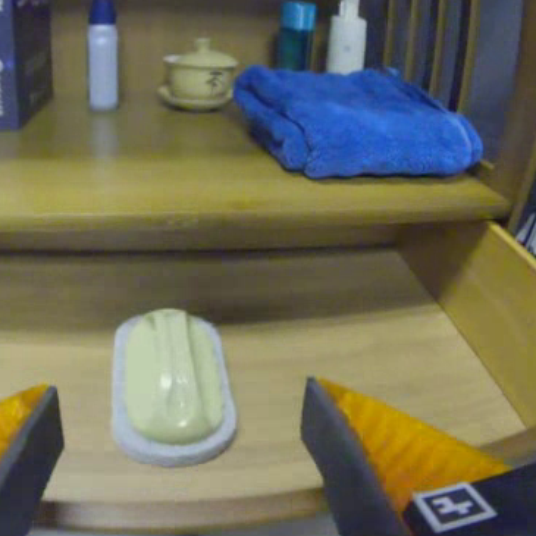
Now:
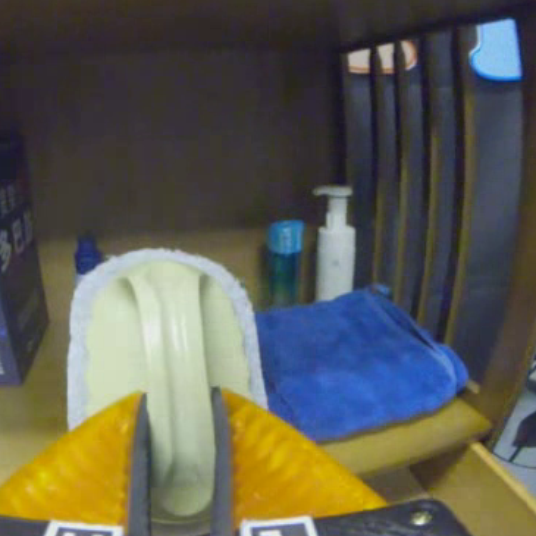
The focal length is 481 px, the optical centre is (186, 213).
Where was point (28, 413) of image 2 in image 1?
[19, 149]
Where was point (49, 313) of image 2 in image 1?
[53, 80]
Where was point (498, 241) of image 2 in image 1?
[503, 100]
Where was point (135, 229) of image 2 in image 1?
[152, 5]
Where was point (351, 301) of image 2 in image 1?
[361, 76]
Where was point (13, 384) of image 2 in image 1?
[11, 129]
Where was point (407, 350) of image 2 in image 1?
[420, 109]
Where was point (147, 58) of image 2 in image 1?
out of view
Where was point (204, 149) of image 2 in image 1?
out of view
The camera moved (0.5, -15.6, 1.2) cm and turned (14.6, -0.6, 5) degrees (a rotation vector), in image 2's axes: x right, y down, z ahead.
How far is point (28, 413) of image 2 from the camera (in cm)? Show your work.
In image 1: (19, 149)
Lens distortion: too large to triangulate
Depth: about 38.2 cm
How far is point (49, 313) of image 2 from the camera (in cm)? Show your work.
In image 1: (53, 80)
Lens distortion: too large to triangulate
Depth: about 58.2 cm
